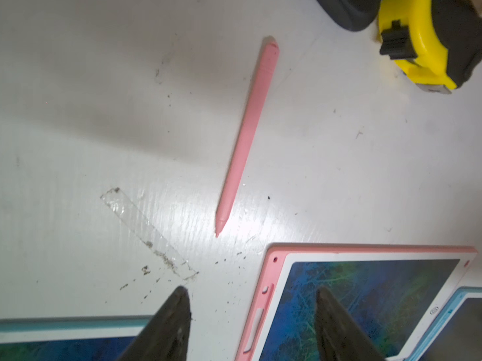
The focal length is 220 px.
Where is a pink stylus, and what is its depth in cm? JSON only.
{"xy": [263, 75], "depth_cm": 12.8}
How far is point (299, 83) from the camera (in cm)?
13.6
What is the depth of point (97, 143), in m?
0.119
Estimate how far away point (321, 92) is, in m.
0.143
